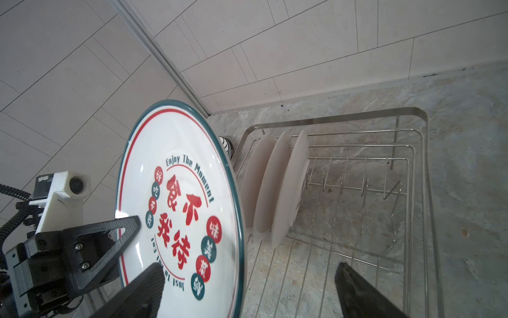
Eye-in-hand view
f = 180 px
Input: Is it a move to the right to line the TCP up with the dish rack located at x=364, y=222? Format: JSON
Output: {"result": true}
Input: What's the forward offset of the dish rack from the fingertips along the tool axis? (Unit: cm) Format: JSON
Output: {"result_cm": 17.0}
